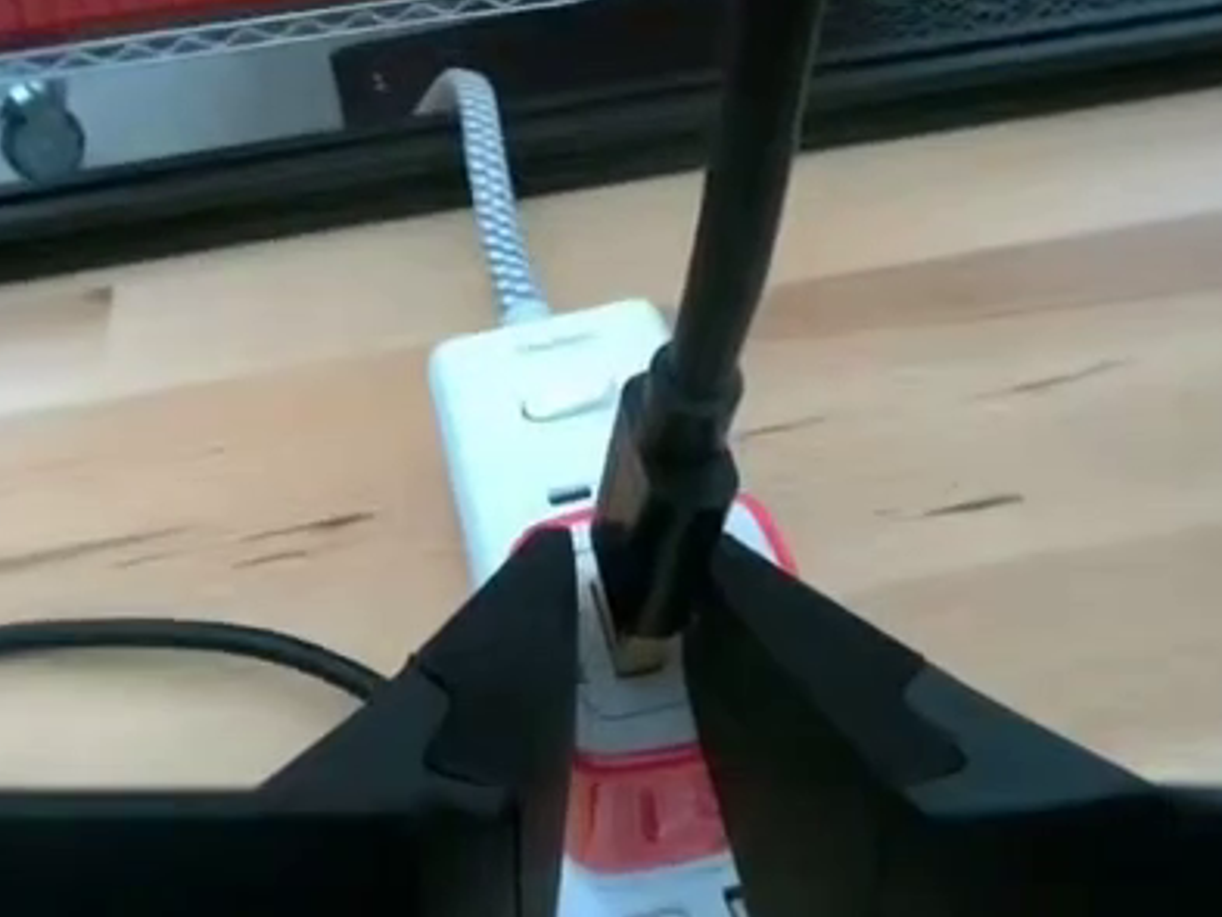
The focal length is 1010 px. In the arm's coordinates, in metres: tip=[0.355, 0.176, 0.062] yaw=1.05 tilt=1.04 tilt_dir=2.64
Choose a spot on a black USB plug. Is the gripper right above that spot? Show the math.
Black USB plug: at (654, 508)
Going straight down, the gripper lands at: (623, 586)
Error right in the picture ≈ 0.002 m
Error up in the picture ≈ -0.005 m (as if seen from straight overhead; perspective puts the point's pixel above the landing spot)
Picture right, in the arm's axes = (cos(yaw), sin(yaw)) = (cos(1.05), sin(1.05)) = (0.498, 0.867)
Picture up, in the arm's axes = (-sin(yaw), cos(yaw)) = (-0.867, 0.498)
Move = error right × picture right + error up × picture up = 0.002 × (0.498, 0.867) + (-0.005) × (-0.867, 0.498) = (0.005, -0.001) m
Goal = tip + move = (0.355, 0.176) + (0.005, -0.001) = (0.360, 0.175) m
Distance to move = √(0.005² + (-0.001)²) = 0.005 m
Lined up (within 0.02 m)? 0.005 < 0.02, so yes
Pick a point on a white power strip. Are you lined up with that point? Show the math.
White power strip: at (570, 418)
Going straight down, the gripper lands at: (623, 586)
Error right in the picture ≈ -0.005 m
Error up in the picture ≈ 0.047 m
Picture right, in the arm's axes = (cos(yaw), sin(yaw)) = (cos(1.05), sin(1.05)) = (0.498, 0.867)
Picture up, in the arm's axes = (-sin(yaw), cos(yaw)) = (-0.867, 0.498)
Move = error right × picture right + error up × picture up = -0.005 × (0.498, 0.867) + 0.047 × (-0.867, 0.498) = (-0.043, 0.019) m
Goal = tip + move = (0.355, 0.176) + (-0.043, 0.019) = (0.312, 0.195) m
Distance to move = √((-0.043)² + 0.019²) = 0.047 m
Lined up (within 0.02 m)? 0.047 ≥ 0.02, so no
